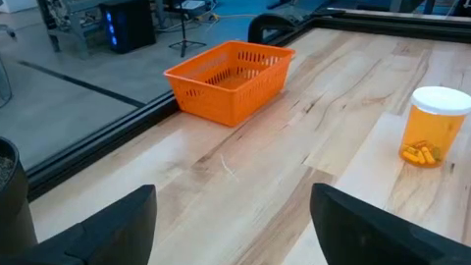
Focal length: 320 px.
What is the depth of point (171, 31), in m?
3.68
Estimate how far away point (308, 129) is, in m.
0.37
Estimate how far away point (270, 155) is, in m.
0.34
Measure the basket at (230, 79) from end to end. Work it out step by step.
Actual span: about 16.5 cm
Opposite edges: (180, 107), (292, 54)
Span in the image = sqrt((292 - 180)^2 + (107 - 54)^2) = 124 px
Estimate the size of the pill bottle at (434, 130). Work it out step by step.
Actual span: about 7.5 cm
Opposite edges: (426, 167), (445, 88)
Span in the image = sqrt((445 - 426)^2 + (167 - 88)^2) = 81 px
